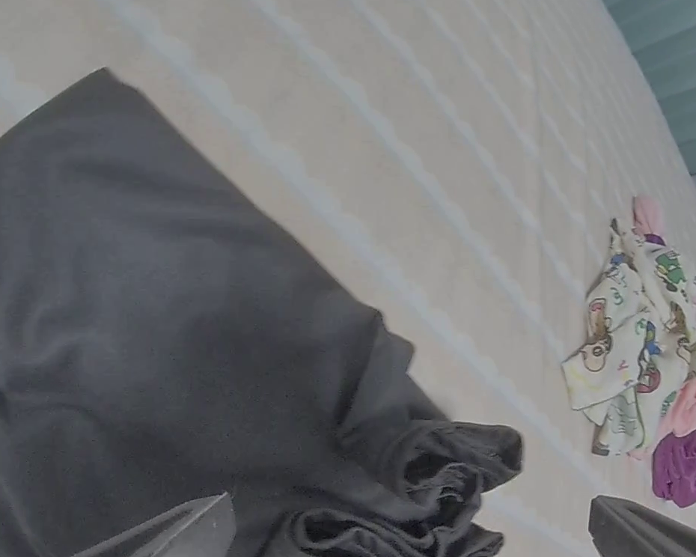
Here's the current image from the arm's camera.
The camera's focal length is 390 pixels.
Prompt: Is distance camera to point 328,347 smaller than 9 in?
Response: Yes.

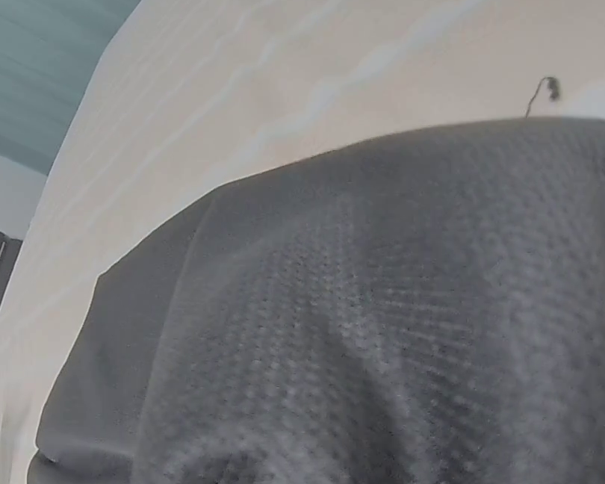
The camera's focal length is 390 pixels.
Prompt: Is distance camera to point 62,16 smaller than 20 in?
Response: No.

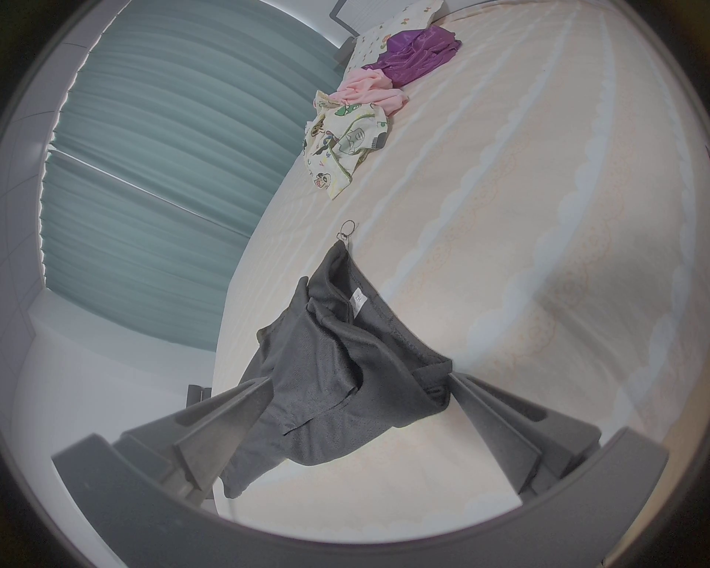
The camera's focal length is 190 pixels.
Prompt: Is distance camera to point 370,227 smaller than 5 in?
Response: No.

